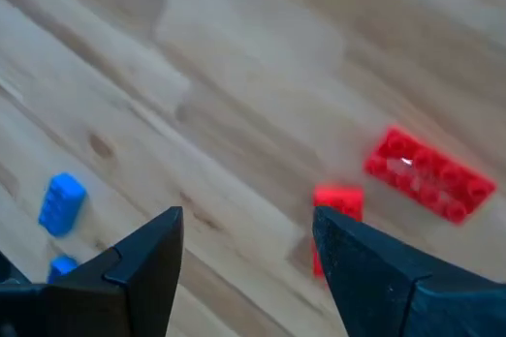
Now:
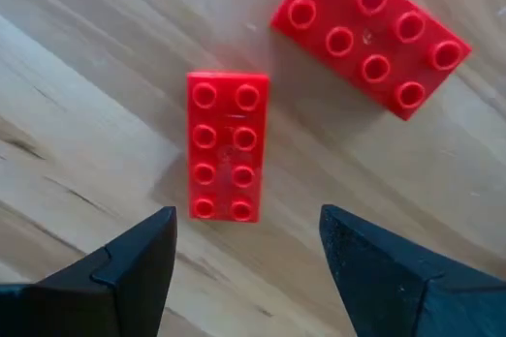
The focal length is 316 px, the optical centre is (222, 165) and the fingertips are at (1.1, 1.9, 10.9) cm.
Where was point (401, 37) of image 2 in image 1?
[444, 182]
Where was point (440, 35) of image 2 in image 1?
[472, 181]
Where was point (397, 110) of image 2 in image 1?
[449, 222]
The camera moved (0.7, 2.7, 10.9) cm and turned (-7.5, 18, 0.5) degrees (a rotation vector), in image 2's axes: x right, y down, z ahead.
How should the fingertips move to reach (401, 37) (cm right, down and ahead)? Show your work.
In image 1: (444, 182)
Lens distortion: small
Corrected for the turn = (444, 182) rotated by (7.5, -18, -0.5) degrees = (319, 140)
Shift in y = 140 - 37 = 103 px
Pixels from centre = 140 - 165 = -25 px
Depth = (focal length × move down - pixels from centre × move ahead) / shift = (316 × 2.7 - (-25) × 10.9) / 103 = (853.2 - (-272.5)) / 103 = 1125.7 / 103 = 10.9 cm
Right of the camera ≈ 6.3 cm
Down from the camera ≈ -4.5 cm
From the fingertips = (right, down, depth) - fingertips = (6.3, -4.5, 10.9) - (1.1, 1.9, 10.9) = (5.2, -6.4, 0.0) cm
Would the fingertips close on that exact spot? no
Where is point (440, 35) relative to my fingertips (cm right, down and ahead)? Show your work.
In image 1: (472, 181)
Lens distortion: small
Corrected for the turn = (472, 181) rotated by (7.5, -18, -0.5) degrees = (339, 139)
Shift in y = 139 - 35 = 104 px
Pixels from centre = 139 - 165 = -26 px
Depth = (focal length × move down - pixels from centre × move ahead) / shift = (316 × 2.7 - (-26) × 10.9) / 104 = (853.2 - (-283.4)) / 104 = 1136.6 / 104 = 10.9 cm
Right of the camera = (x - centre x) × depth / focal length = (440 - 222) × 10.9 / 316 = 7.5 cm
Down from the camera = (y - centre y) × depth / focal length = (35 - 165) × 10.9 / 316 = -4.5 cm
From the fingertips = (right, down, depth) - fingertips = (7.5, -4.5, 10.9) - (1.1, 1.9, 10.9) = (6.4, -6.4, 0.0) cm
Would the fingertips close on that exact spot? no
